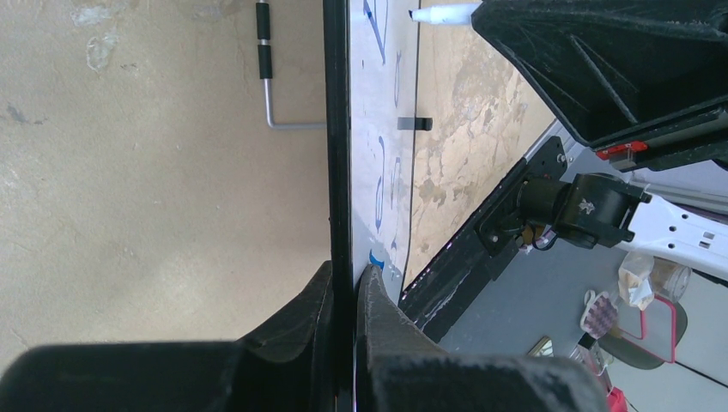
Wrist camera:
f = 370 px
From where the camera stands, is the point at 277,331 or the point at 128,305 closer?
The point at 277,331.
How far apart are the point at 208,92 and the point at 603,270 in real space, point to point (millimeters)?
Approx. 817 millimeters.
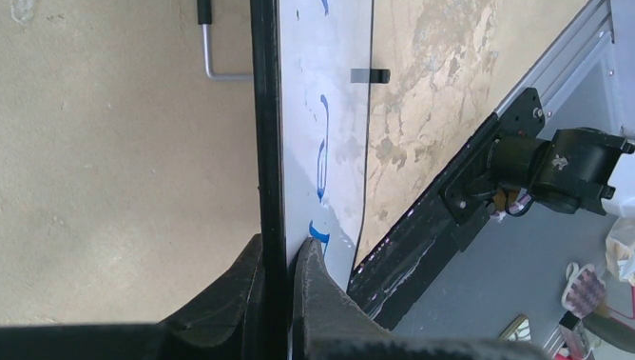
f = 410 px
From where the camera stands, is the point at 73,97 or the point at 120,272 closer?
The point at 73,97.
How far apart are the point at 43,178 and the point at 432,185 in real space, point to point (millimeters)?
Approx. 395 millimeters.
